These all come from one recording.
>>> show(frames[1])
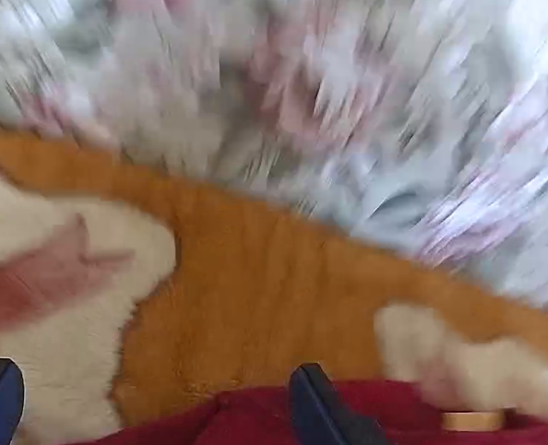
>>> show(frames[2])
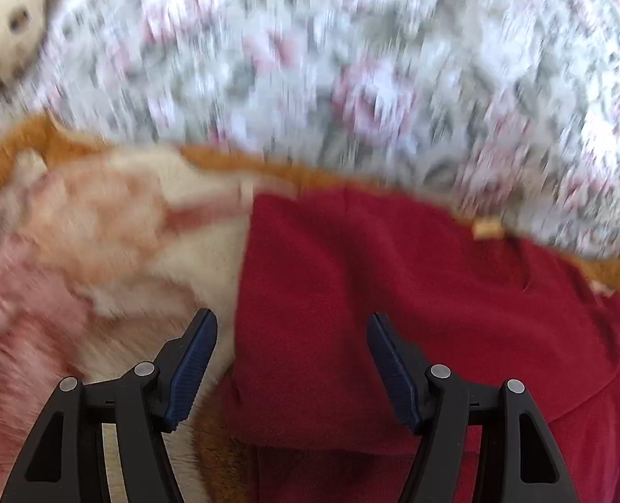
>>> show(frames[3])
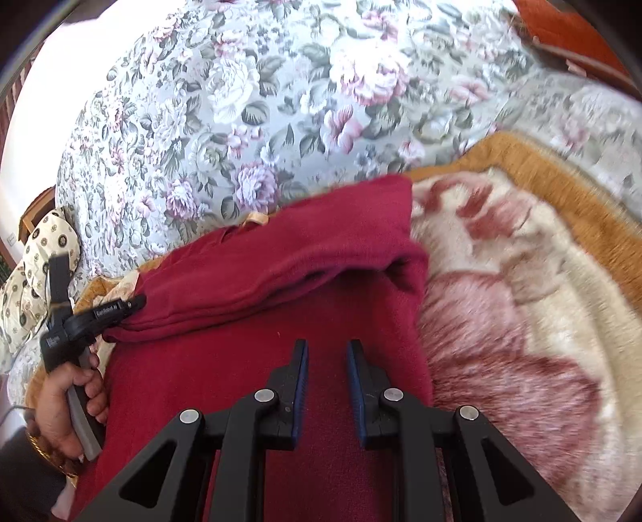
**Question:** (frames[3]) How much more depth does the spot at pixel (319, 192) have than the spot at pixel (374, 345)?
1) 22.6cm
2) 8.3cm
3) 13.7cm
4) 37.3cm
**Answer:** 1

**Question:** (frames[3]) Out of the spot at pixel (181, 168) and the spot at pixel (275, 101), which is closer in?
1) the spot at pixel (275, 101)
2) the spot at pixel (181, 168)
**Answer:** 1

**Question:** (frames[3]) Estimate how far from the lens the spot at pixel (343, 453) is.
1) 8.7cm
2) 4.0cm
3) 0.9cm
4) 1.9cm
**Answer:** 1

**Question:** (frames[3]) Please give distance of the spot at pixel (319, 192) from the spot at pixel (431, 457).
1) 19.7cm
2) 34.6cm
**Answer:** 2

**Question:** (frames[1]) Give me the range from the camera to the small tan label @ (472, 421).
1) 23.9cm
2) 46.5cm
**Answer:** 1

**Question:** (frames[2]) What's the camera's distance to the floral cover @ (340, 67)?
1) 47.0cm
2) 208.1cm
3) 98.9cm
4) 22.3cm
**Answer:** 4

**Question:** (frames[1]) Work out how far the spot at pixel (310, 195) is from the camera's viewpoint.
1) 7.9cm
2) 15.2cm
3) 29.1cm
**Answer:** 3

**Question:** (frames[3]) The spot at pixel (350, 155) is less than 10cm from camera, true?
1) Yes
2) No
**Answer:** 2

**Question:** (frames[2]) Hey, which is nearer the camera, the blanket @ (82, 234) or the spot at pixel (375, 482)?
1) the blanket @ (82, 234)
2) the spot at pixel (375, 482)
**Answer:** 2

